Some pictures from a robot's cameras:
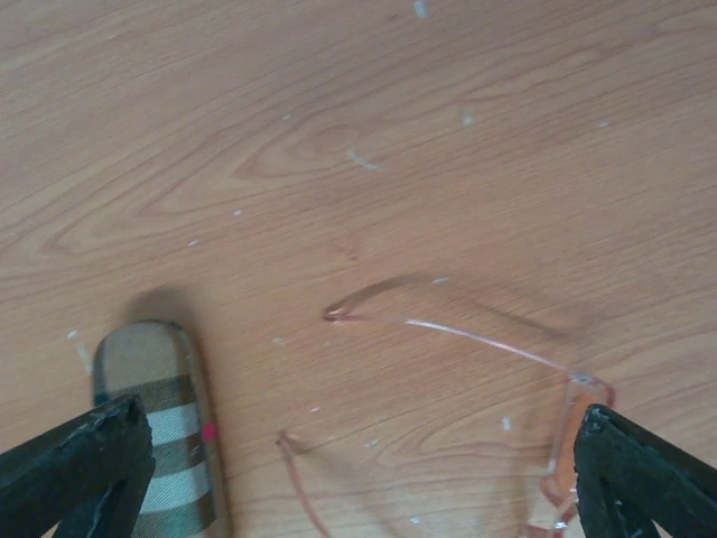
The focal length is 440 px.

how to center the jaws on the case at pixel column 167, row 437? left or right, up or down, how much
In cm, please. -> Left: 10.5 centimetres, then down: 11.6 centimetres
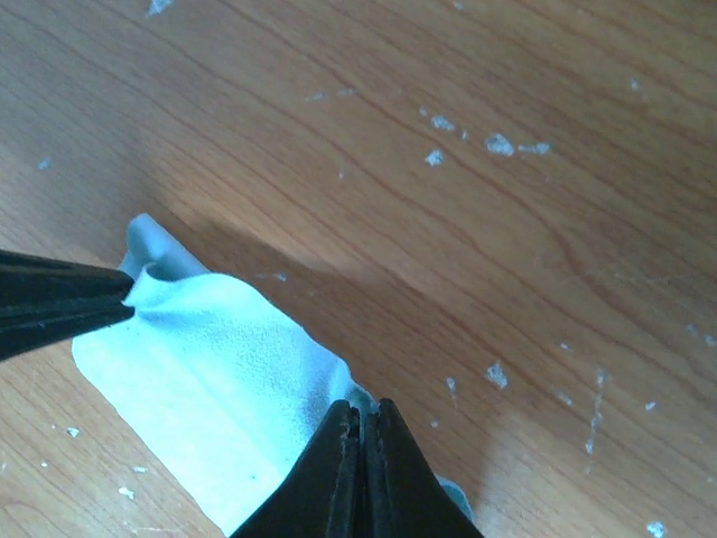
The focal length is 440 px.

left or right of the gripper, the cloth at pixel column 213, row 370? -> Left
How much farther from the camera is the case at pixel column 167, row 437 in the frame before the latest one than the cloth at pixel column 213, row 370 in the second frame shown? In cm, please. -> 9.9 centimetres
